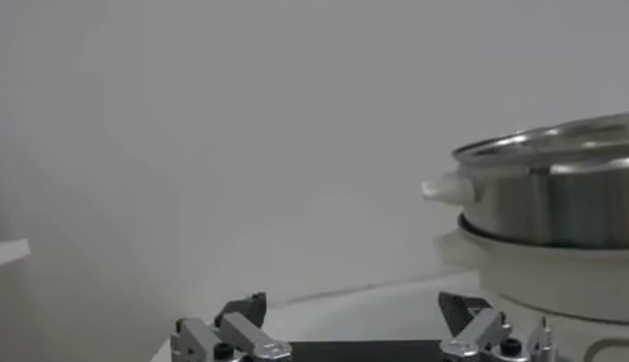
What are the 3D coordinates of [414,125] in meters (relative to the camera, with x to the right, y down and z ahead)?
(0.161, -0.088, 0.696)

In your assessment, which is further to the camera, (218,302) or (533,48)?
(218,302)

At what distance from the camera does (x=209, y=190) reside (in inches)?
28.42

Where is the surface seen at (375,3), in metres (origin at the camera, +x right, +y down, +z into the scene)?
(0.094, -0.273, 0.679)

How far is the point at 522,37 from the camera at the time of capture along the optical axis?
675 mm

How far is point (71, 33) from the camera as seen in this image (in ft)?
2.32

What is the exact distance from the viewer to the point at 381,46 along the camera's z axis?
68.6 cm

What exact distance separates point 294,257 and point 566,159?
496 mm

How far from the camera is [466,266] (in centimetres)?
39.6

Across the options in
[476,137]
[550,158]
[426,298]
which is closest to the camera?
[550,158]

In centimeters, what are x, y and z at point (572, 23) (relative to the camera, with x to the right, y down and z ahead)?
(40.1, -24.5, 67.0)

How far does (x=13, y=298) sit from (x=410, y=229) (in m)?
0.69

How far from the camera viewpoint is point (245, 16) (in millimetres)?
691

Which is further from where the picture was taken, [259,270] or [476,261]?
[259,270]

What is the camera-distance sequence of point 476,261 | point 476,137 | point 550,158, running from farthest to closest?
point 476,137, point 476,261, point 550,158

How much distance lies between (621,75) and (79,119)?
0.87 m

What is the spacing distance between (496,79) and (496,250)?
0.41 metres

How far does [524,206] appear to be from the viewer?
32.9 cm

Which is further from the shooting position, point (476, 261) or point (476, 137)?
point (476, 137)

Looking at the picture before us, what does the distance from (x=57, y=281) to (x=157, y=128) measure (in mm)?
320

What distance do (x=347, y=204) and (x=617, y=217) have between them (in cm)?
45.6

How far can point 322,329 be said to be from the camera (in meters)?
0.60

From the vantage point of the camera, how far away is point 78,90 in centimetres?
71.6
